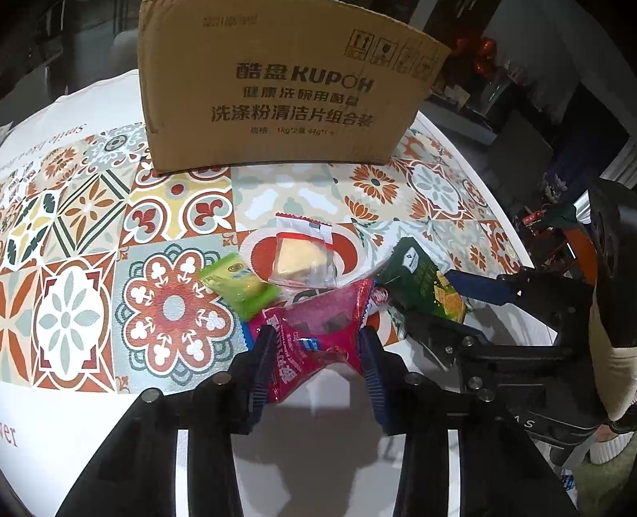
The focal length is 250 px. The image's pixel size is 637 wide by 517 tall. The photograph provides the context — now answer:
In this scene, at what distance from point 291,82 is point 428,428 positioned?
0.20 meters

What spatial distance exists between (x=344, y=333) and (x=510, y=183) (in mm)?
1472

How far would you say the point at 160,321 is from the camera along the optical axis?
4.85 inches

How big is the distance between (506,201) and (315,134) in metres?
1.97

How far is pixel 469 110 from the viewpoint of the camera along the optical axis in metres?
2.06

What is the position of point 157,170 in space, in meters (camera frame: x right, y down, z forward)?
(-0.133, -0.075, 0.167)

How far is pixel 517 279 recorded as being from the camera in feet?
0.44

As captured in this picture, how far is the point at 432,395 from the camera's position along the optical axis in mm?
67

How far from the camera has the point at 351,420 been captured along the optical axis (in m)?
0.12

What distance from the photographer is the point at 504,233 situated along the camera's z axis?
0.907 ft

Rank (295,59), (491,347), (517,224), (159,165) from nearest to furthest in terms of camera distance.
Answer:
(491,347), (295,59), (159,165), (517,224)

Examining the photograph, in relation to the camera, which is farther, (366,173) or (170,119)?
(366,173)

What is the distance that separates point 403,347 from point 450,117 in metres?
2.60

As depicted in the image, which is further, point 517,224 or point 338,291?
point 517,224

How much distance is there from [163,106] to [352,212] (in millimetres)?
171

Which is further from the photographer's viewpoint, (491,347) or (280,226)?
(280,226)

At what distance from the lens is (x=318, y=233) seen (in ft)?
0.60

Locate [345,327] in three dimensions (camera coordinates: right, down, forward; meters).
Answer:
(0.014, 0.036, 0.125)

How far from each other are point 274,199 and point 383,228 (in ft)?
0.31

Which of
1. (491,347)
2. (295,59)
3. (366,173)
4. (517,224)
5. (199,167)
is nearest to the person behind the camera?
(491,347)

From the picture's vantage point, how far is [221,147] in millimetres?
175

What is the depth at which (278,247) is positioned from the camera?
16.0 centimetres

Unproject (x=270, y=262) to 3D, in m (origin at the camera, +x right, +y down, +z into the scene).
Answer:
(-0.031, 0.003, 0.162)
